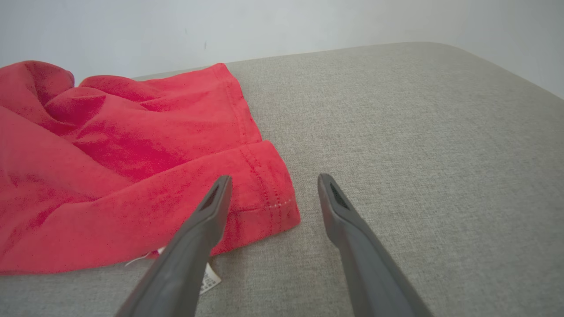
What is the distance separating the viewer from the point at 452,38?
0.517m

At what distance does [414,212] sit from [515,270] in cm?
5.4

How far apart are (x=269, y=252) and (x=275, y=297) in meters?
0.023

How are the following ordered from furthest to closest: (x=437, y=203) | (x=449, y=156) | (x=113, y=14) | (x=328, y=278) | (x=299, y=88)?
1. (x=113, y=14)
2. (x=299, y=88)
3. (x=449, y=156)
4. (x=437, y=203)
5. (x=328, y=278)

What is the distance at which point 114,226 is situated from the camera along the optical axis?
4.49 inches

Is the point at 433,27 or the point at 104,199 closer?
the point at 104,199

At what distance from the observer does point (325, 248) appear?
0.394 feet

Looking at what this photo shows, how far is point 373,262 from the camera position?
2.51 inches

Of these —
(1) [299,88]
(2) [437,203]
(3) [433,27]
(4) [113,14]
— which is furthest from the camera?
(3) [433,27]

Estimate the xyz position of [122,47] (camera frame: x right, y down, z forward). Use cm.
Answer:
(-38.2, -30.4, 48.7)

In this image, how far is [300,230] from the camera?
0.128 metres

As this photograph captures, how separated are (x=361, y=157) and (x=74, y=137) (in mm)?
243

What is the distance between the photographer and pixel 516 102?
0.204 meters

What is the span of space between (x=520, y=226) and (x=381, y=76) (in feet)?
0.660

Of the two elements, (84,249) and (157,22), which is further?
(157,22)

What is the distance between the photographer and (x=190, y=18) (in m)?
0.462

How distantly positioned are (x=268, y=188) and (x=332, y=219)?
42 mm

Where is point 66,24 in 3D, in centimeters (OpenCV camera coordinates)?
(-49.0, -34.0, 44.2)

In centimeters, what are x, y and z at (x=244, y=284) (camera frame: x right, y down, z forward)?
(-2.1, 5.8, 11.3)

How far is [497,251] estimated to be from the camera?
0.111 metres

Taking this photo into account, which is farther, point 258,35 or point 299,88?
point 258,35

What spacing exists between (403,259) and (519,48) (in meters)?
0.807

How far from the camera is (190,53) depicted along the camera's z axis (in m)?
0.509
